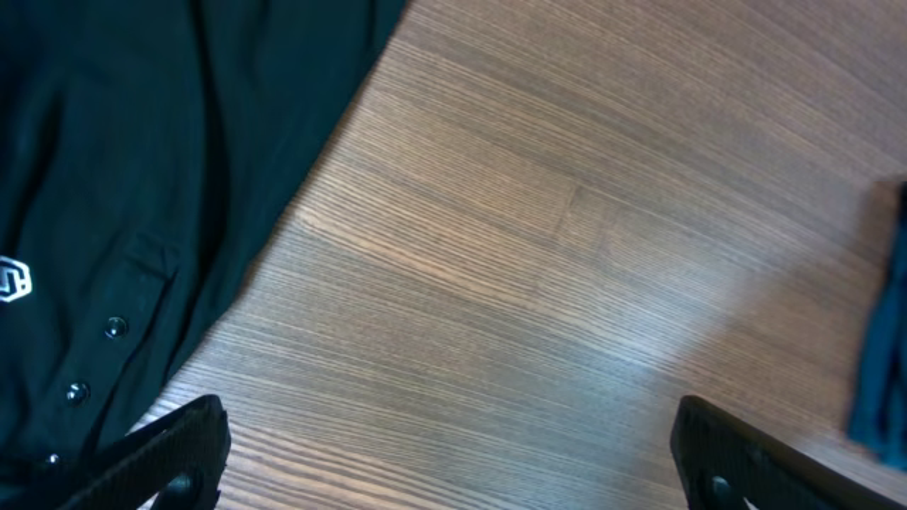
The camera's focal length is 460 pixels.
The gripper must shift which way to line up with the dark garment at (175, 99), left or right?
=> left
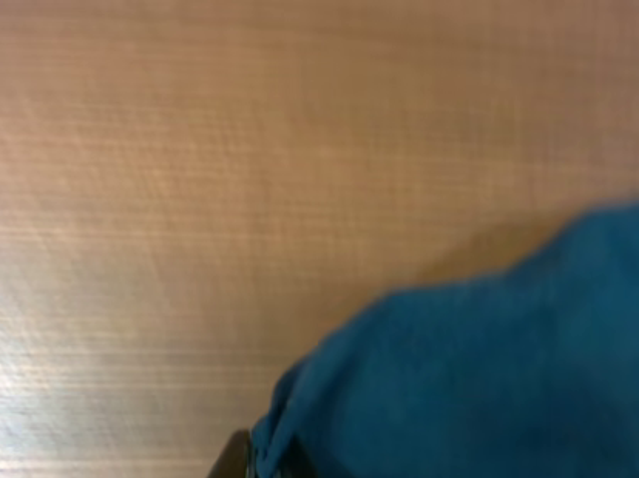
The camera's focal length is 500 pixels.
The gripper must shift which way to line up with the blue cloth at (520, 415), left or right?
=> right
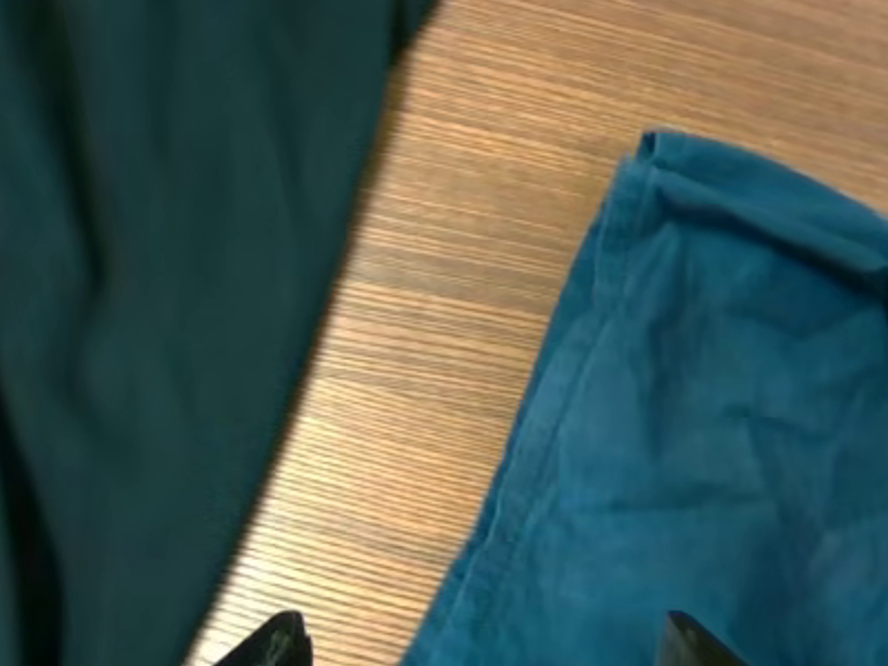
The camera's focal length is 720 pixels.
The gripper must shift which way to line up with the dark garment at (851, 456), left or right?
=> right
